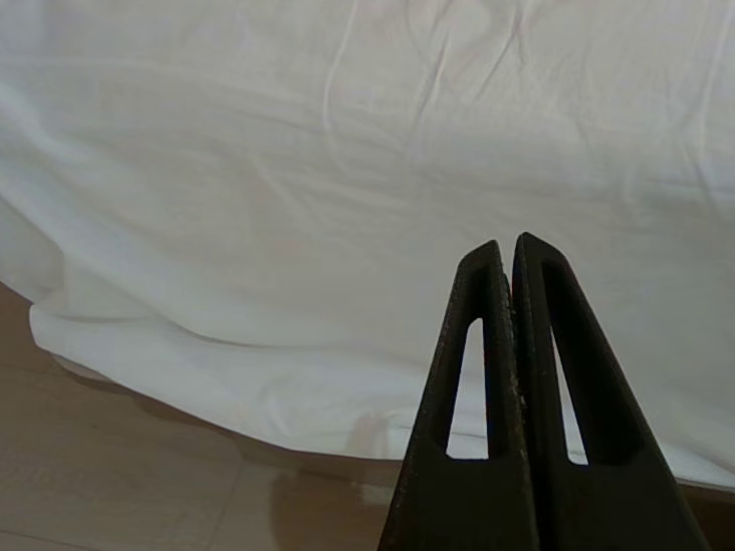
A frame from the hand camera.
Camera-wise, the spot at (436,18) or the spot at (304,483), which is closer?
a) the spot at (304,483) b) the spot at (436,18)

b

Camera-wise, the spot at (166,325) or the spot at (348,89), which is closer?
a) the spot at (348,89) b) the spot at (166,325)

a

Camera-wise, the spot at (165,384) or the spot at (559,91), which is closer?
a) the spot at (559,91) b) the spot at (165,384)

a

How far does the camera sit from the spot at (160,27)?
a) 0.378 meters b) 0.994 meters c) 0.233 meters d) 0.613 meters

a

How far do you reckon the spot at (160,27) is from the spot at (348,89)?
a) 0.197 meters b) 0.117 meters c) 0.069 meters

b

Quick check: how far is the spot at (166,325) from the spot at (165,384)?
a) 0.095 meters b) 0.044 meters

b

